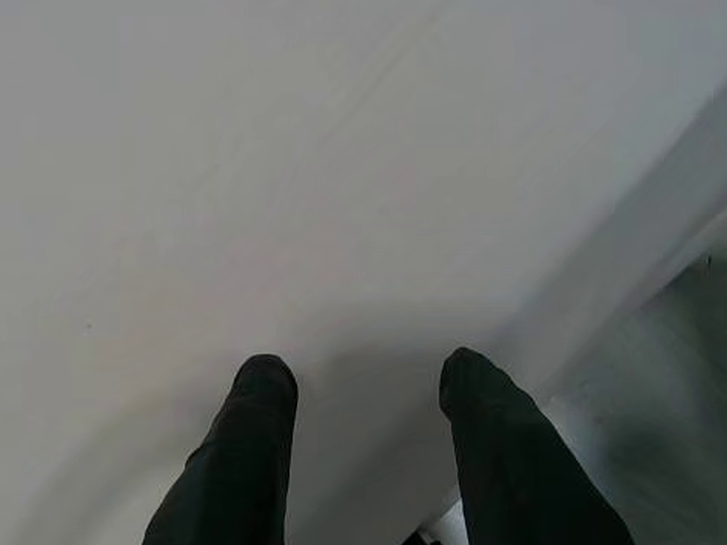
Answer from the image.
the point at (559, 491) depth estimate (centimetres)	7
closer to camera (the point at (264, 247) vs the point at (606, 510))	point at (606, 510)
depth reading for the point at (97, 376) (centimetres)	14
